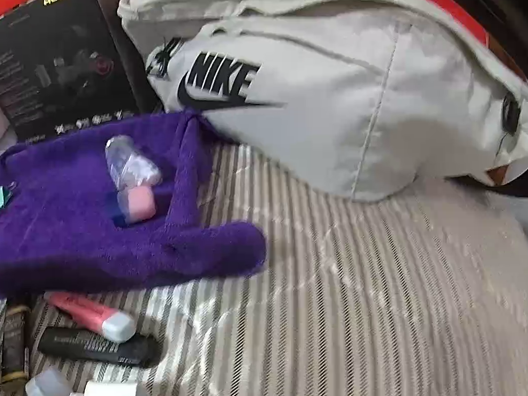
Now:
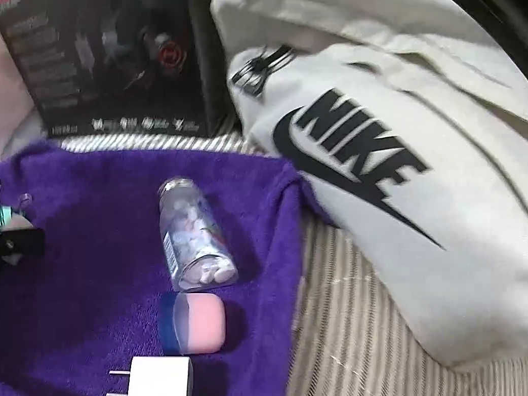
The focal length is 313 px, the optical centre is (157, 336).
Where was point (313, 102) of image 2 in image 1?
[192, 65]
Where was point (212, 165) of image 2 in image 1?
[139, 127]
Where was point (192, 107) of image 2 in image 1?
[126, 101]
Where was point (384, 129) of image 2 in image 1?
[231, 59]
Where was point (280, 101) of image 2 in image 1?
[177, 74]
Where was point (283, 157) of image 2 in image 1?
[185, 108]
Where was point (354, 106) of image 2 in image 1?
[213, 56]
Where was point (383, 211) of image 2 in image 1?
[246, 107]
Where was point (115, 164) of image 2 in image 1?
[74, 143]
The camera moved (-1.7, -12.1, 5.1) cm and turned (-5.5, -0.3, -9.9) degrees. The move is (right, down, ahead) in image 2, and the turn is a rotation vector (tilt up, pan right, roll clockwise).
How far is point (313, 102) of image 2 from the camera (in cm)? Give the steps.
Same point in image 1: (192, 65)
Lens distortion: too large to triangulate
Depth by eye ≈ 13.6 cm
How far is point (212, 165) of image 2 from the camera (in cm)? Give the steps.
Same point in image 1: (139, 127)
Lens distortion: too large to triangulate
Depth by eye ≈ 20.2 cm
